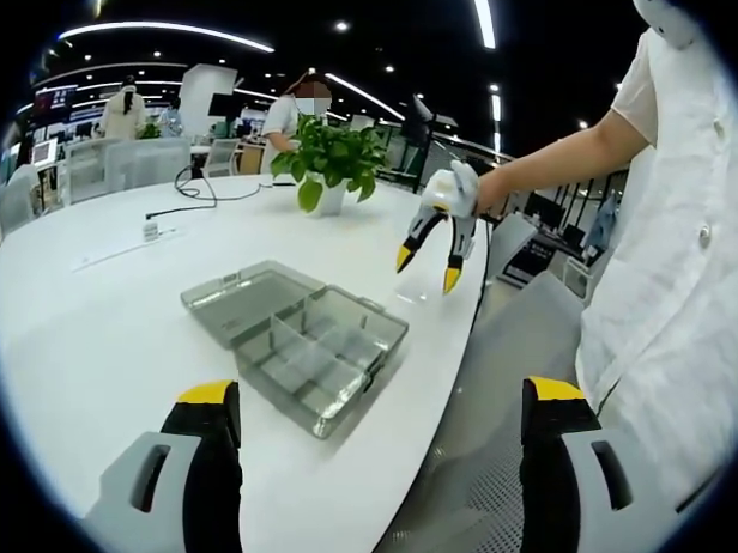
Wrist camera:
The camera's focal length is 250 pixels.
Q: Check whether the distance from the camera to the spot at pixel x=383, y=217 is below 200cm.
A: yes
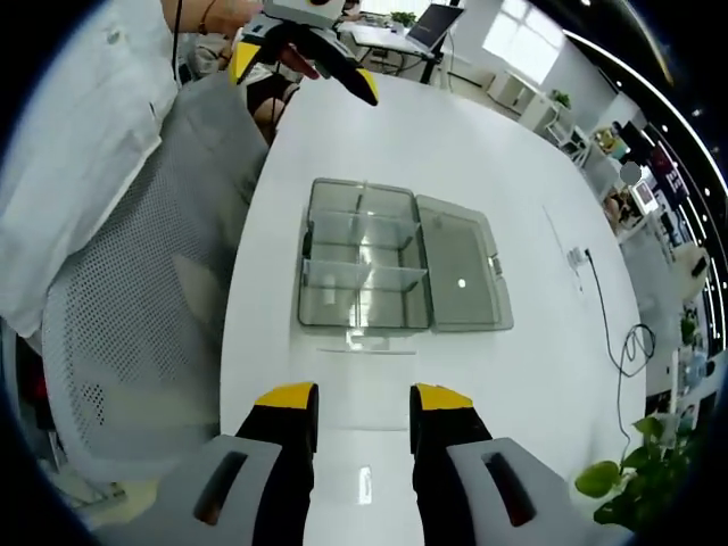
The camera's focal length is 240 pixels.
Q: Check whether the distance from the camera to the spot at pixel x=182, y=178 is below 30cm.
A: yes
